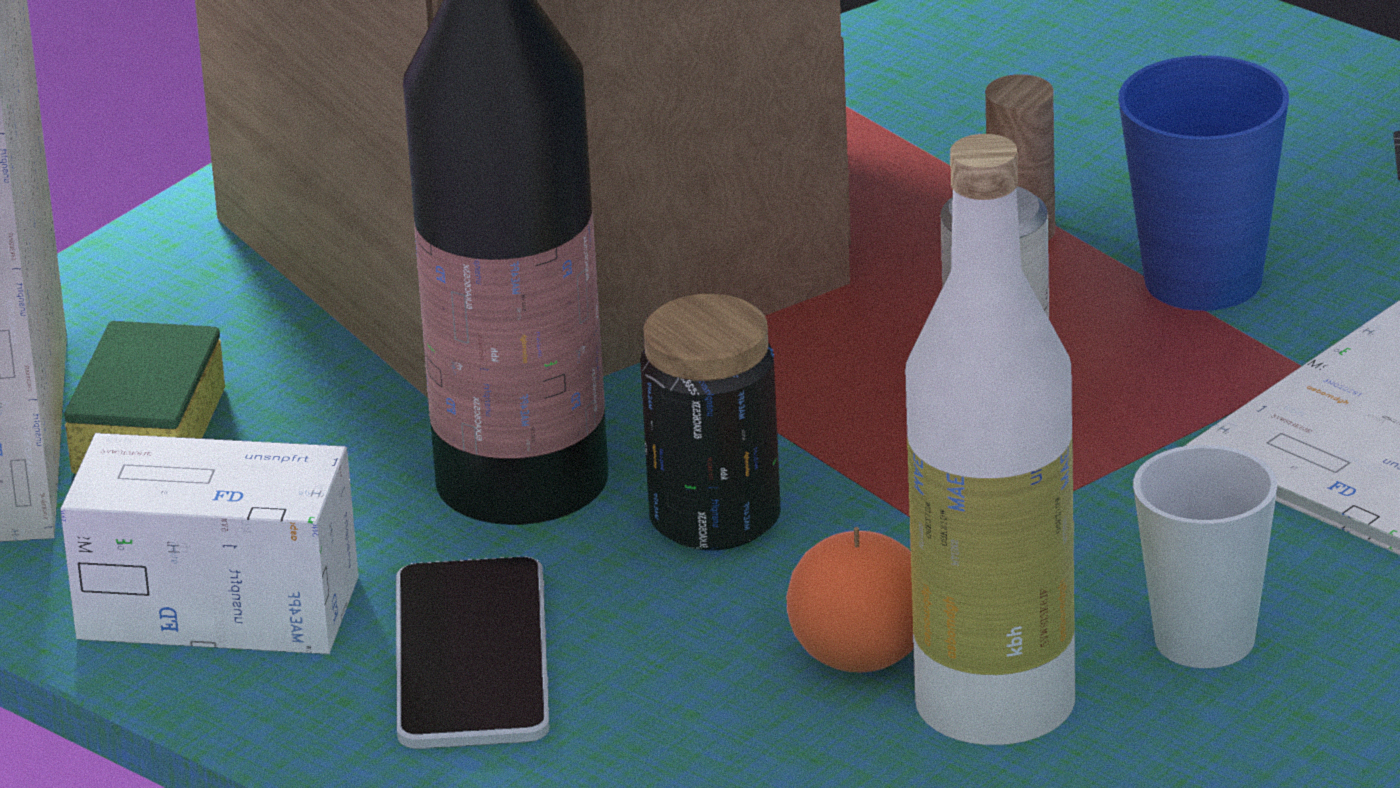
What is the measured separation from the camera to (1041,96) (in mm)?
3130

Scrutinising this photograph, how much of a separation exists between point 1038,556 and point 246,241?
25.09 inches

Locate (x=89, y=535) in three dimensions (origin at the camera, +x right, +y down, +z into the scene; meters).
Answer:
(-0.295, 0.068, 2.858)

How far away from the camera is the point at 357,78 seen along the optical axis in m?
3.011

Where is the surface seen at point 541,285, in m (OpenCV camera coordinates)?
(-0.077, -0.053, 2.893)

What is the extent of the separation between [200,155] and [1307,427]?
7.415ft

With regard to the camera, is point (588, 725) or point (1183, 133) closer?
point (588, 725)

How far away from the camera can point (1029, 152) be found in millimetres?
3136

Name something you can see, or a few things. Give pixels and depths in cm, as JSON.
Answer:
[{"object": "cup", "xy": [1203, 175], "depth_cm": 304.9}]

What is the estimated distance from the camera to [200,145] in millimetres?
5128

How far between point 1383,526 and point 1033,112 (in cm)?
34.2

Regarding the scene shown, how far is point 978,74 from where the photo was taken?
3330 millimetres

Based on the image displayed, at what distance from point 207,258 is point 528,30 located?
41.1 centimetres

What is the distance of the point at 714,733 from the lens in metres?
2.805

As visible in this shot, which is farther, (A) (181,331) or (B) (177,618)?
(A) (181,331)

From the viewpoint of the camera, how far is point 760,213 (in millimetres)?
3087

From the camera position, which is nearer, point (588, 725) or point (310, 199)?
point (588, 725)

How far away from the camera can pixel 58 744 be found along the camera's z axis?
14.377 ft
